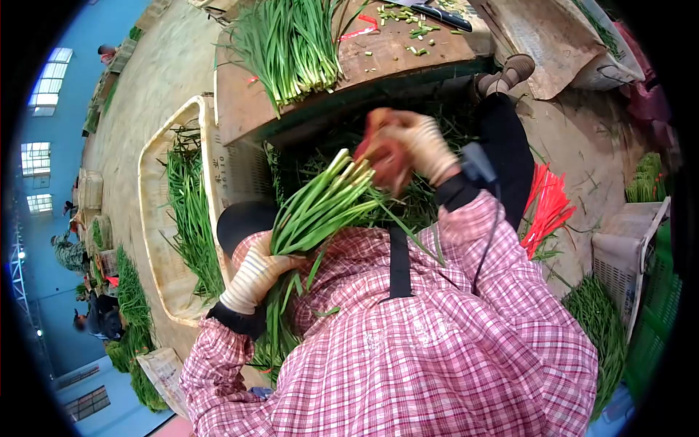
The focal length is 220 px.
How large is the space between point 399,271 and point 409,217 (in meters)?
0.281

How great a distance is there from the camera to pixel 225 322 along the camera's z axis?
0.876 ft

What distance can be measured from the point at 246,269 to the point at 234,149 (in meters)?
0.470

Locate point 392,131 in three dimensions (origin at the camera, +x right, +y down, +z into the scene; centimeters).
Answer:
(7.2, -14.9, 33.6)

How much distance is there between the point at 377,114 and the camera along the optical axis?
1.118 feet

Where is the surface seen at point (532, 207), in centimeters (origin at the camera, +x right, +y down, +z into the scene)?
(64.1, -5.8, 58.2)

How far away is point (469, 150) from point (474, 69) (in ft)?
1.068

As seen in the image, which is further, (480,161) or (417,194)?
(417,194)

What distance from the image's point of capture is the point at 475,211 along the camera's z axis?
27.5 cm

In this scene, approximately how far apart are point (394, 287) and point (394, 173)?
18.4 cm

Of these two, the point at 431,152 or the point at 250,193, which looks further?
the point at 250,193

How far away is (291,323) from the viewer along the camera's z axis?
1.319ft

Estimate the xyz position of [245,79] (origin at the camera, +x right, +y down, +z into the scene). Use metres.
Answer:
(-0.222, -0.312, 0.371)

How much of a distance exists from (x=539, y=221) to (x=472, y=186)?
22.46 inches

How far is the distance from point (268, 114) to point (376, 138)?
0.675ft

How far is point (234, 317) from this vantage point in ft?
0.896

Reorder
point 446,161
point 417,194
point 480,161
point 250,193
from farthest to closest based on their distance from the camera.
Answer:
point 250,193
point 417,194
point 446,161
point 480,161

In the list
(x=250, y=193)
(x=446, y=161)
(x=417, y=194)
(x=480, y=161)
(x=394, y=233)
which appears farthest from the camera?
(x=250, y=193)

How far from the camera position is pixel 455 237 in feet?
1.024

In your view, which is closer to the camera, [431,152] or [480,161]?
[480,161]

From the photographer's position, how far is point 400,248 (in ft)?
1.252

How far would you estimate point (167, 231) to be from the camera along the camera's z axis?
68.3cm

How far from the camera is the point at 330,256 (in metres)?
0.432
